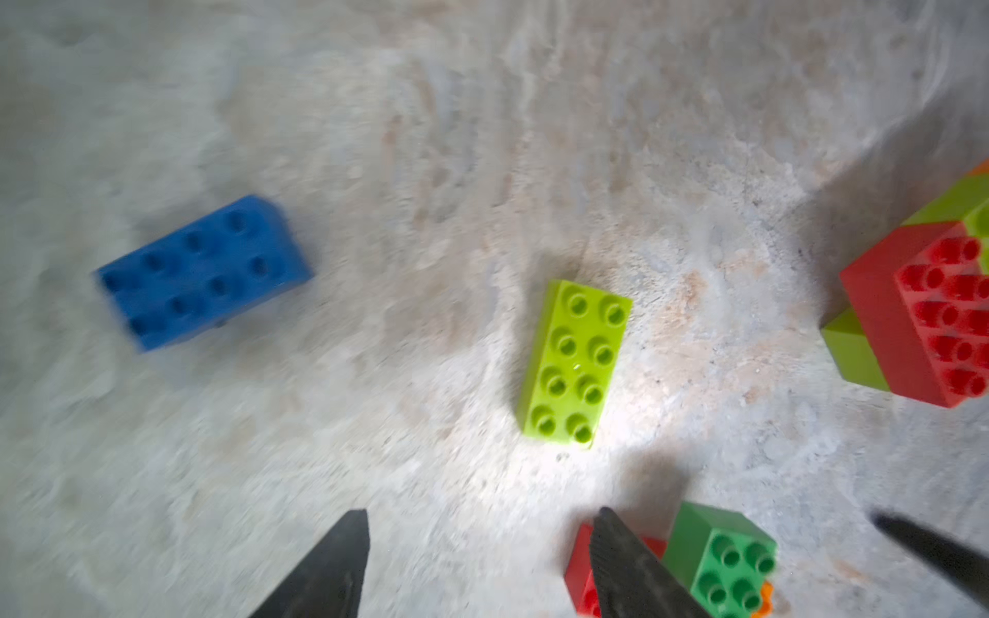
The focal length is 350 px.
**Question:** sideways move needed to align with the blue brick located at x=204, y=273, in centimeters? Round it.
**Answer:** 9 cm left

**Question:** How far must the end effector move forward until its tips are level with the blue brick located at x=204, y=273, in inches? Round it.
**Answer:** 2 in

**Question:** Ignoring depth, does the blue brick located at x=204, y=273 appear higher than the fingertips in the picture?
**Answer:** yes

